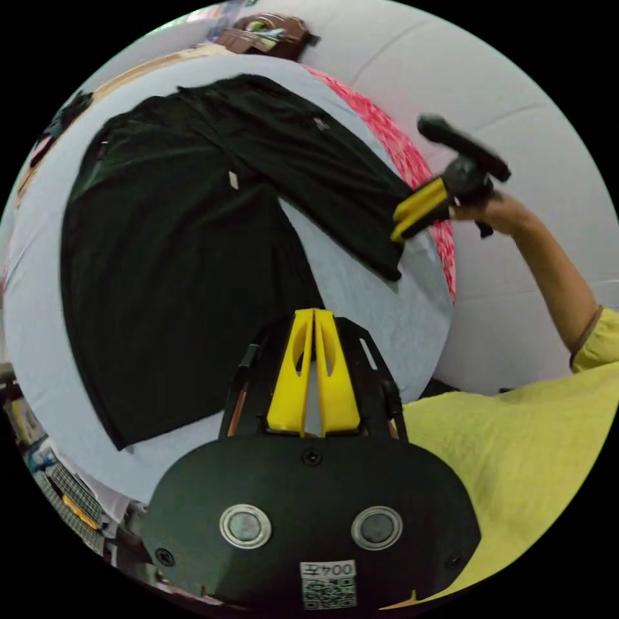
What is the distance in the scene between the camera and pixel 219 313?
0.186m

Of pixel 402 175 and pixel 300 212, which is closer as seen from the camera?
pixel 300 212

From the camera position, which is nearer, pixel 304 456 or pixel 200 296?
pixel 304 456

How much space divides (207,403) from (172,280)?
0.143m

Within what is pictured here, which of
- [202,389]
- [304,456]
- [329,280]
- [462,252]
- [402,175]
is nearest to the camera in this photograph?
[304,456]

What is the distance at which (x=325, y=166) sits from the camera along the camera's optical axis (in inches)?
9.13

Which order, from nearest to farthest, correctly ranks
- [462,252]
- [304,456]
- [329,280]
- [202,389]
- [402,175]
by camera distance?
[304,456] < [202,389] < [329,280] < [402,175] < [462,252]

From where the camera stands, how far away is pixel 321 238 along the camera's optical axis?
243 millimetres

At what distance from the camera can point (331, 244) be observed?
25.0 centimetres

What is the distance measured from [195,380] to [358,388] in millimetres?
183

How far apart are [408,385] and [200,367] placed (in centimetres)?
34.8

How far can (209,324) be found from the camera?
181mm

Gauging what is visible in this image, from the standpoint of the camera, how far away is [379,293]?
28.6 cm

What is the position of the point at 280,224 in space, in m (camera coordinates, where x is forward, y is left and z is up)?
(0.215, 0.042, 0.117)

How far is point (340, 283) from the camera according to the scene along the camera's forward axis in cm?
25.4

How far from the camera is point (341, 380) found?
7.7 cm

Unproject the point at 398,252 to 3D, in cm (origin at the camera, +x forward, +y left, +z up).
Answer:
(30.4, -15.8, 11.8)

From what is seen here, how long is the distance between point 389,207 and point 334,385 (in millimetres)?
363

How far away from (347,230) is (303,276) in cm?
10.5

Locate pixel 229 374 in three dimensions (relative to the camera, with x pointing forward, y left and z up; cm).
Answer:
(18.8, 9.4, -6.6)

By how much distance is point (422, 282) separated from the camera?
348 millimetres

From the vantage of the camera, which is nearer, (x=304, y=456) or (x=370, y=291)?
(x=304, y=456)

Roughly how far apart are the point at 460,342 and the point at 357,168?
822 millimetres
